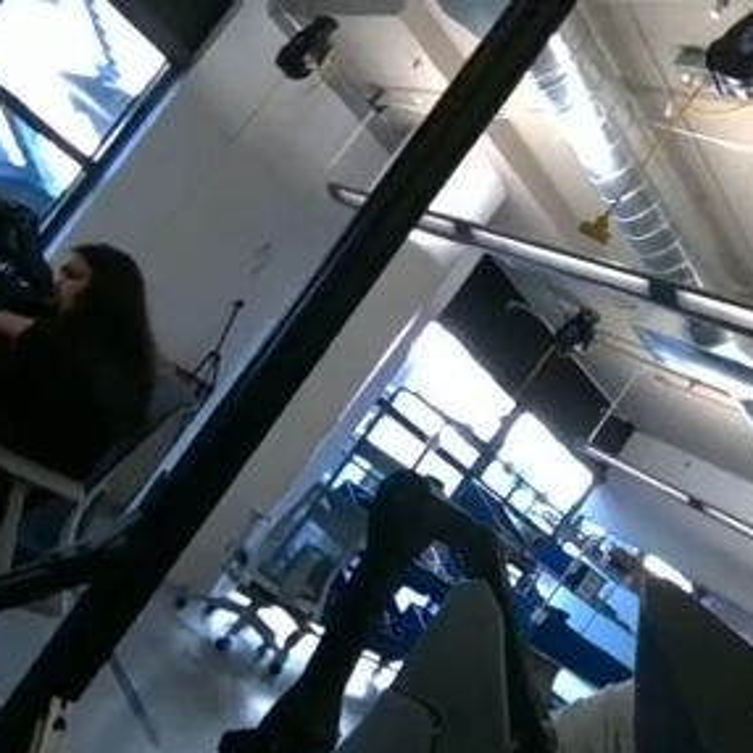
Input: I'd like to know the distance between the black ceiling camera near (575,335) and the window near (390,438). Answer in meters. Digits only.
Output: 1.352
